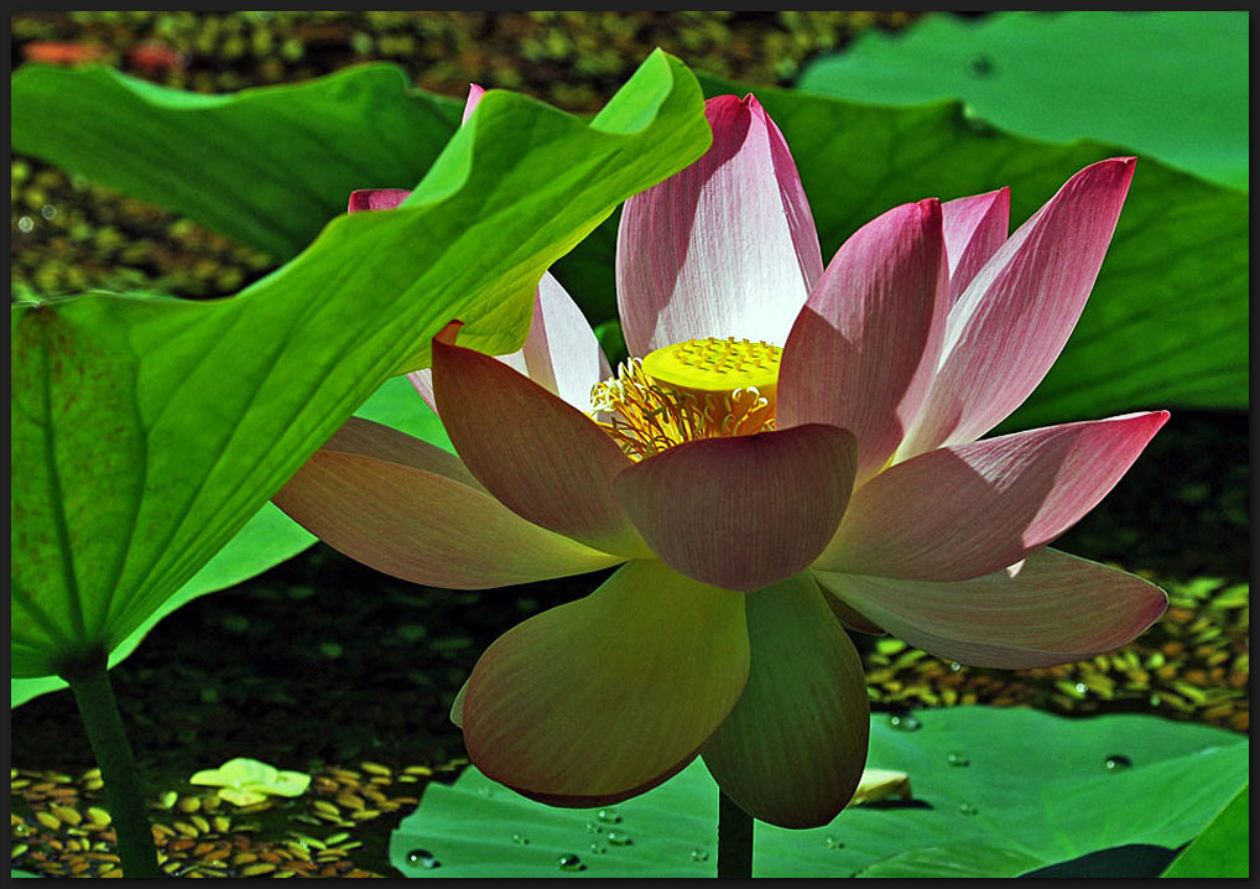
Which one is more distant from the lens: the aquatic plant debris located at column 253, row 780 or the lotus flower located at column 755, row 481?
The aquatic plant debris.
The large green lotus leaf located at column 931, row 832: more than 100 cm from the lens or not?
No.
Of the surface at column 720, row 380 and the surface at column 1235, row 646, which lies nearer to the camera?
The surface at column 720, row 380.
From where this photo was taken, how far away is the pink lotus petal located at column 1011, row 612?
47.5 cm.
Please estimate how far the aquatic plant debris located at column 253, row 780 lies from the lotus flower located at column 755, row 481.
22.6 cm.
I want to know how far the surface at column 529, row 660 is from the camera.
46.7 cm.
